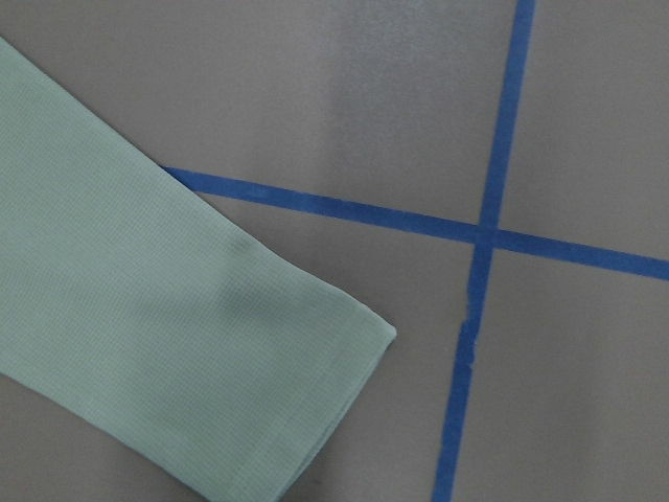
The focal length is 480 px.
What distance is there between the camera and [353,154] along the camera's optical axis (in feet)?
0.831

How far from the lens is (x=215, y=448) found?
0.244 meters

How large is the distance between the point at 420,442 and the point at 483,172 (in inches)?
5.61

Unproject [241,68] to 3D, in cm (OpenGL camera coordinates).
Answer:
(-5.0, 9.6, -25.7)

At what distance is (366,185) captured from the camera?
252 mm

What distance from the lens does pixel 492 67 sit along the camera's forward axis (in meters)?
0.255

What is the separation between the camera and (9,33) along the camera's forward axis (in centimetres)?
25.9

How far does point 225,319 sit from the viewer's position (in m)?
0.248

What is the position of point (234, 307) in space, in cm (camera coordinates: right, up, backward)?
(-5.2, -3.0, -24.9)

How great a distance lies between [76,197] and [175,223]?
0.054 meters

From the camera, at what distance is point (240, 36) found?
25.8 centimetres

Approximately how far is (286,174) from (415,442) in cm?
15.3

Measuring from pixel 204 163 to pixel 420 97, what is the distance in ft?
0.391

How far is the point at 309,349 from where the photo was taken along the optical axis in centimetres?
24.7

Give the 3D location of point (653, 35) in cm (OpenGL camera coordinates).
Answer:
(16.9, 11.4, -25.6)

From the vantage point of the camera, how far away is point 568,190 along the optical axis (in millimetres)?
251

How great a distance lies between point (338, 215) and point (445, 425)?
120 millimetres

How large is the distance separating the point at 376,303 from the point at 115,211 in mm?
145
